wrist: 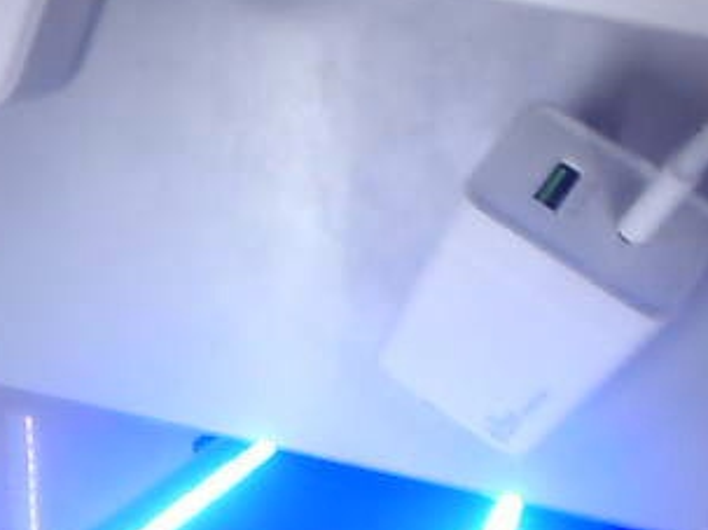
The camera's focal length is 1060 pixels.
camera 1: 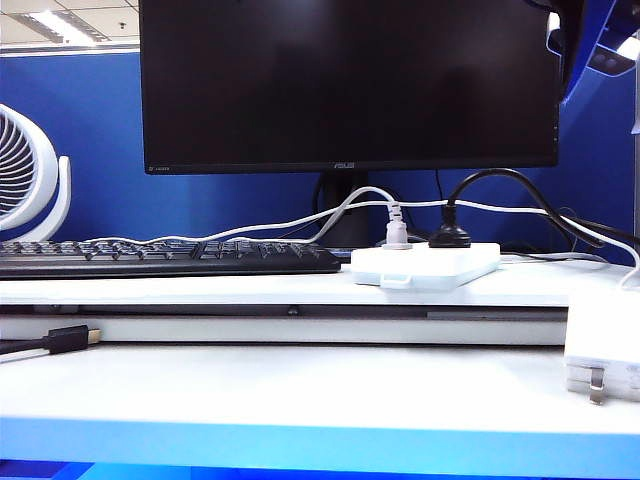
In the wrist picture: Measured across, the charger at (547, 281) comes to 4.1 centimeters.
